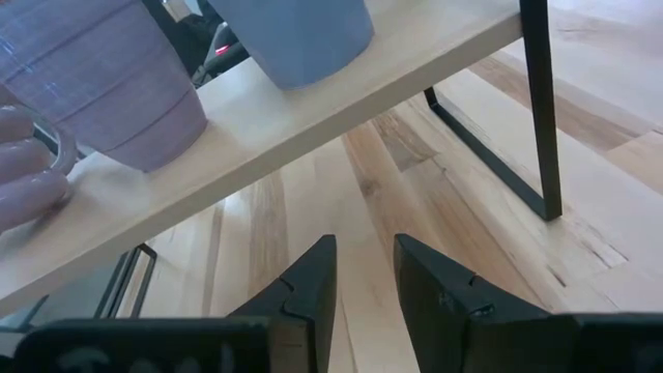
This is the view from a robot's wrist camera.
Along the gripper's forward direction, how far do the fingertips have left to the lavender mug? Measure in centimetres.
12.7
